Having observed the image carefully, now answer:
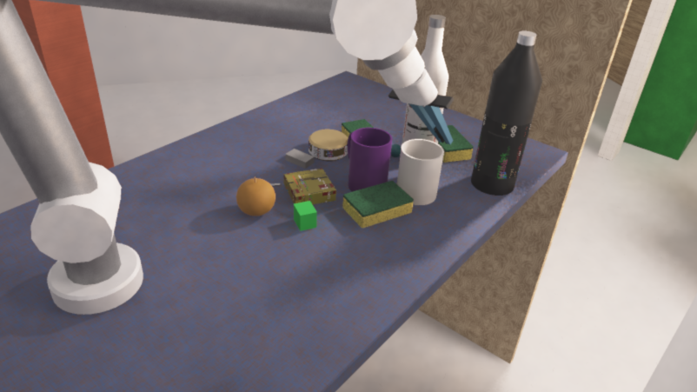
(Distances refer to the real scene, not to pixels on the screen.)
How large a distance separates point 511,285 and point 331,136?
2.520ft

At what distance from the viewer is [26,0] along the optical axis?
1903mm

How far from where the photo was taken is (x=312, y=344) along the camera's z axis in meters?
0.770

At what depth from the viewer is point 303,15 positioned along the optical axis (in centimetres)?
61.4

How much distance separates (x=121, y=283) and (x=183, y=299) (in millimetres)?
90

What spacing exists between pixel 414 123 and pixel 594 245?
146.6 centimetres

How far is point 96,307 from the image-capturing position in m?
0.786

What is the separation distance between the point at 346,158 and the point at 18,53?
2.227 ft

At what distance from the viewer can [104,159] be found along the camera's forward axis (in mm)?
2369

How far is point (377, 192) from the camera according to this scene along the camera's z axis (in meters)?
1.030

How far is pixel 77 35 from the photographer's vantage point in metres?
2.067

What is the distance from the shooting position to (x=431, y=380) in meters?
1.684

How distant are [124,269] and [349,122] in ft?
2.044

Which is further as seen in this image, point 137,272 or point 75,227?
point 137,272

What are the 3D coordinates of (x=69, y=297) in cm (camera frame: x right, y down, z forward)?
(-38.5, 14.0, 77.4)

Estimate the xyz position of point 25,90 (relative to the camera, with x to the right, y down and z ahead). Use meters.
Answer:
(-0.363, -0.118, 0.630)

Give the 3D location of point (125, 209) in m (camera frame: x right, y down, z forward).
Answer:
(-0.397, 0.025, 0.998)

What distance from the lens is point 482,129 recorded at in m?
1.062

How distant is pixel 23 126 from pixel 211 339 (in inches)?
14.00

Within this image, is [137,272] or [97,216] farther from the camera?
[137,272]
